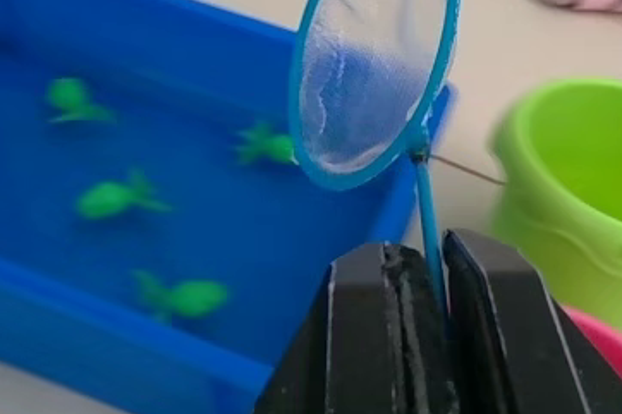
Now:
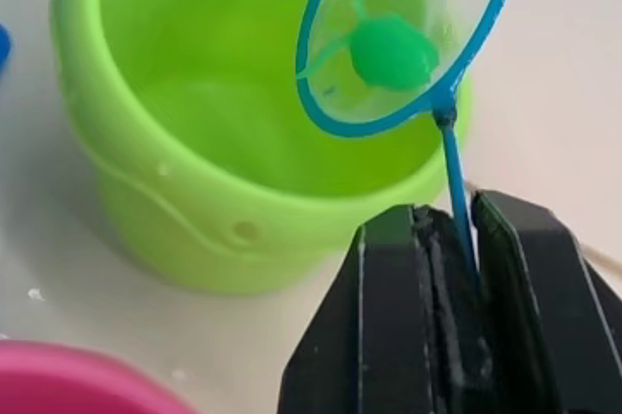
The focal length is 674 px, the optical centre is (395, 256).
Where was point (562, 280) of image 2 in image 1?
on the gripper
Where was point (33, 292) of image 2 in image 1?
hidden
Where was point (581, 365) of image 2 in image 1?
on the gripper
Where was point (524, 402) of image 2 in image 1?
on the gripper
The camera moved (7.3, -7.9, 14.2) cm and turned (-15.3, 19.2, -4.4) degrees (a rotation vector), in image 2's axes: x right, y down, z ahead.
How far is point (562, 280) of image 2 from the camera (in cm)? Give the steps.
In image 1: it moves with the camera, so can't triangulate
Depth ≈ 6.8 cm
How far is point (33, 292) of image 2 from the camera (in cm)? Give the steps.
In image 1: hidden, so can't triangulate
Depth ≈ 20.8 cm
